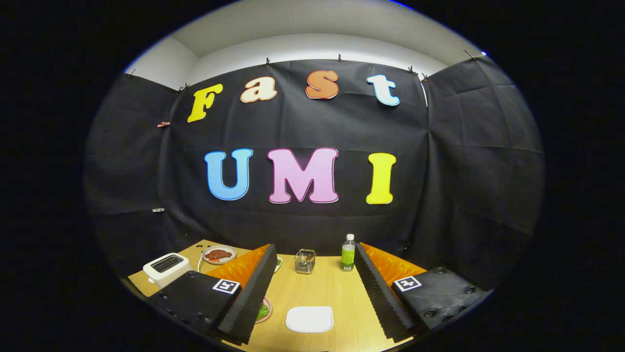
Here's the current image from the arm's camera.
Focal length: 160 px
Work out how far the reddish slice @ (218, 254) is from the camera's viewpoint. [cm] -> I'd say 67.6 cm.
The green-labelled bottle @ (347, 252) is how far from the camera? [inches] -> 23.3 in.
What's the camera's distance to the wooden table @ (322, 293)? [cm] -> Somewhere near 46.1 cm.
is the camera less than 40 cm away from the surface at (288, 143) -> no
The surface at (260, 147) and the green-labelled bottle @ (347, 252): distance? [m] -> approx 0.748 m
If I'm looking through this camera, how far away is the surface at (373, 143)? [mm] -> It's about 849 mm away.
